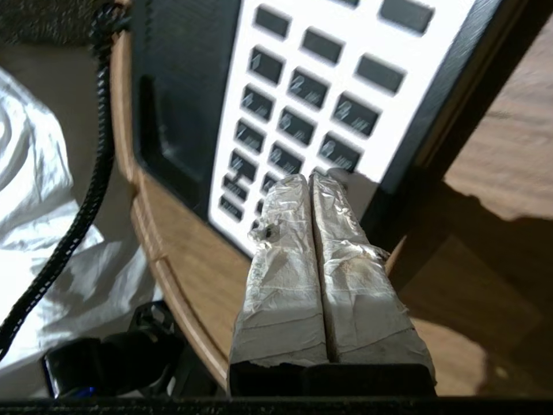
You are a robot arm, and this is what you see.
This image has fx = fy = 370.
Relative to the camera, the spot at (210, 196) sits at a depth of 0.18 meters.
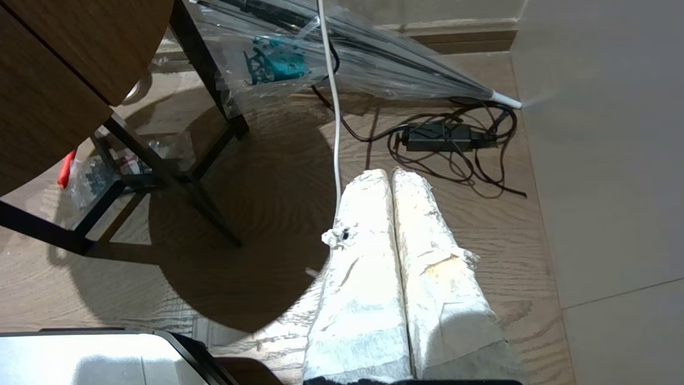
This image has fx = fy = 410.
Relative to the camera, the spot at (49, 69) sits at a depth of 0.28 meters.
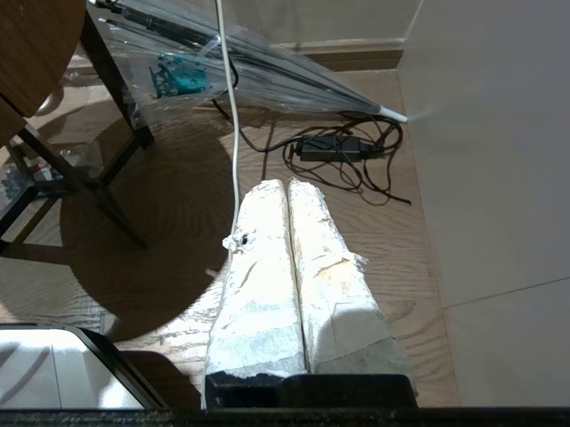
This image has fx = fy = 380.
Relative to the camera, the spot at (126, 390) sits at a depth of 0.42 meters.
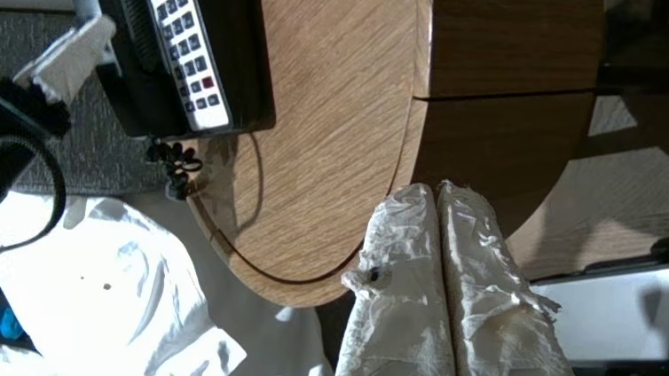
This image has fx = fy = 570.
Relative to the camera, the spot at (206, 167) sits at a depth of 0.53 meters.
